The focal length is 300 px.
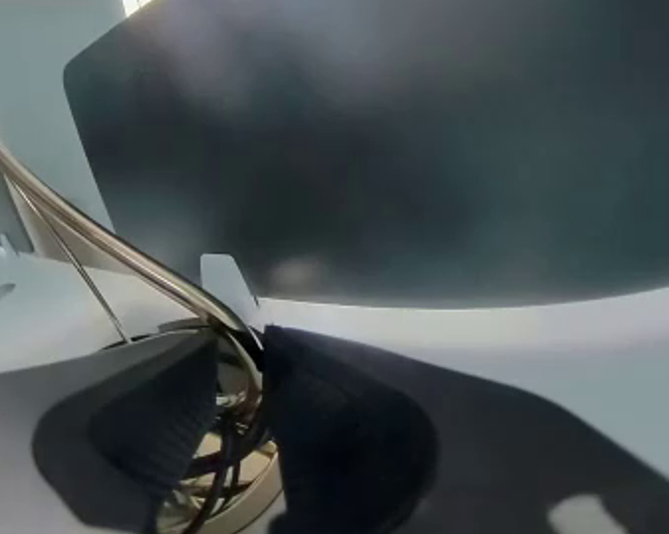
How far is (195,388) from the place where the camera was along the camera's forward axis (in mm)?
92

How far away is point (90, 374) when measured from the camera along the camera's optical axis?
63 millimetres

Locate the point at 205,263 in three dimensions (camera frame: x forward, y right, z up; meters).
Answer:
(0.260, -0.116, 0.000)

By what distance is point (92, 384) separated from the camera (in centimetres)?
6.0

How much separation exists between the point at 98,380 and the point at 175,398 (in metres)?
0.026

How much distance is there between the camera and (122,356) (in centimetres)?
7.6

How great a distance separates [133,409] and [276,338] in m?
0.049

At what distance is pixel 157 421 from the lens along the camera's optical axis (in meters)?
0.077

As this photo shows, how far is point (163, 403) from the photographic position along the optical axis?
0.078 meters

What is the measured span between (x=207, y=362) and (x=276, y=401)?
27mm

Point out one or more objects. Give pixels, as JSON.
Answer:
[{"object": "big dark grey curved board", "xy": [511, 76]}]

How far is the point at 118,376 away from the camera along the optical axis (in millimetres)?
66

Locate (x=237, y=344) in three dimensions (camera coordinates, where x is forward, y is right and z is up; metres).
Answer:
(0.110, -0.035, -0.030)

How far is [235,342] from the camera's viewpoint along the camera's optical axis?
11.0 centimetres
